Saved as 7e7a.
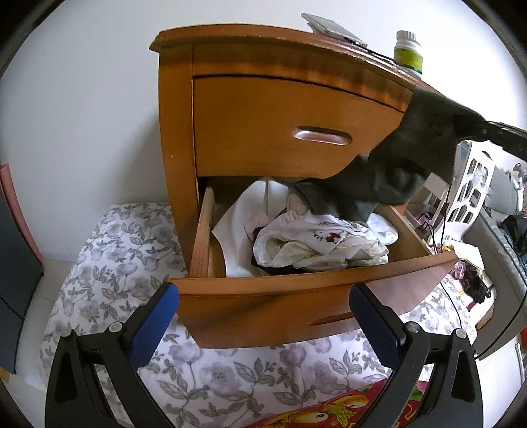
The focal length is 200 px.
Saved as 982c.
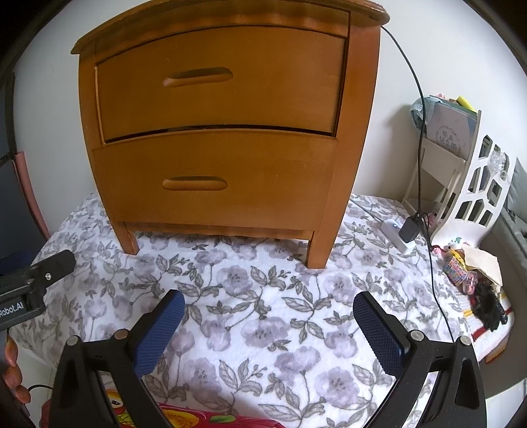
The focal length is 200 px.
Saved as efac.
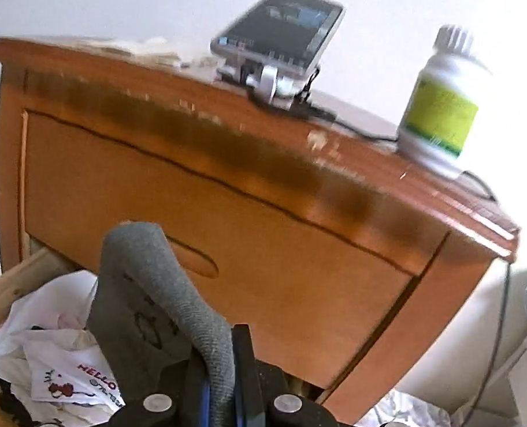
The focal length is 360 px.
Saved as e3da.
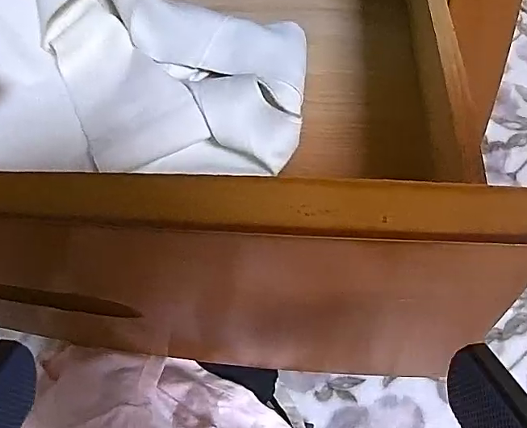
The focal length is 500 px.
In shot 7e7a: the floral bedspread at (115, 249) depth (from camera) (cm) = 48.8
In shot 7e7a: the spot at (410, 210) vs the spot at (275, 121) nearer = spot at (275, 121)
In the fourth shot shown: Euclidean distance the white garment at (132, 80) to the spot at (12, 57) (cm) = 9.0
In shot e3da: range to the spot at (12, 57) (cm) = 28.5
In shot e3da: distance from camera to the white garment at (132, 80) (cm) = 28.0
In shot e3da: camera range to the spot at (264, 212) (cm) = 13.0
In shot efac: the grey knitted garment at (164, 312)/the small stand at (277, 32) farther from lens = small stand
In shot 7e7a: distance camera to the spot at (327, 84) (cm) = 21.7
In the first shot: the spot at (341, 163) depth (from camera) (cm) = 30.1
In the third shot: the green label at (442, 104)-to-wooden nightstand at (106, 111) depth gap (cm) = 5.4
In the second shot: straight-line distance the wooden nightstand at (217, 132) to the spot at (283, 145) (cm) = 9.3
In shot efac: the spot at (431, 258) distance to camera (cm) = 23.6
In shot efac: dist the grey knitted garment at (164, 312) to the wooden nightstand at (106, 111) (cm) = 21.3
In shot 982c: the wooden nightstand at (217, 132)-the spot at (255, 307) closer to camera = wooden nightstand at (217, 132)
